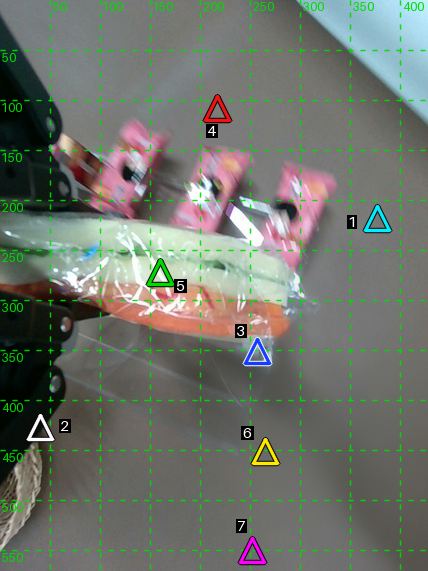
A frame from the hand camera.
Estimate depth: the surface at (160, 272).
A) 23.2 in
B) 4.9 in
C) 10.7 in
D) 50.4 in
B) 4.9 in
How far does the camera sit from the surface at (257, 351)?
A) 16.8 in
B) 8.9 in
A) 16.8 in
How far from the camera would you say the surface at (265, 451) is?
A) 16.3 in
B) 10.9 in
A) 16.3 in
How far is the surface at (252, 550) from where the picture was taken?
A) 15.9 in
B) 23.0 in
A) 15.9 in
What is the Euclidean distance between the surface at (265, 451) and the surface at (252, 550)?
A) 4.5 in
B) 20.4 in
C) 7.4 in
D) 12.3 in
A) 4.5 in
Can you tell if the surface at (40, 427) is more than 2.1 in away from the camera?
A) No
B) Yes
B) Yes
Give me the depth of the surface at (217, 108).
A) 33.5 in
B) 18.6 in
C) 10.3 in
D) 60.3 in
B) 18.6 in
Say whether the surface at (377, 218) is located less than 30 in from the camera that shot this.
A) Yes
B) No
A) Yes
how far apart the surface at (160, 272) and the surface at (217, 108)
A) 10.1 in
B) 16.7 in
B) 16.7 in
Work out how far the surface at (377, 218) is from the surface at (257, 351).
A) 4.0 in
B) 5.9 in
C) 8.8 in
C) 8.8 in
